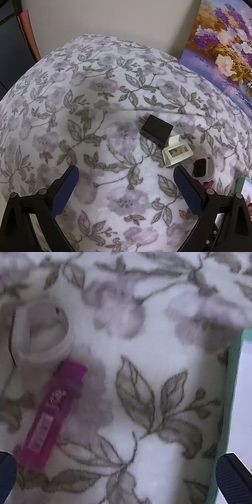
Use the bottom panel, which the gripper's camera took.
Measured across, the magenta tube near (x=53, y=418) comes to 0.8 inches.
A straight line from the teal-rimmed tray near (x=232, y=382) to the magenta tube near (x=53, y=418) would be 4.8 inches long.
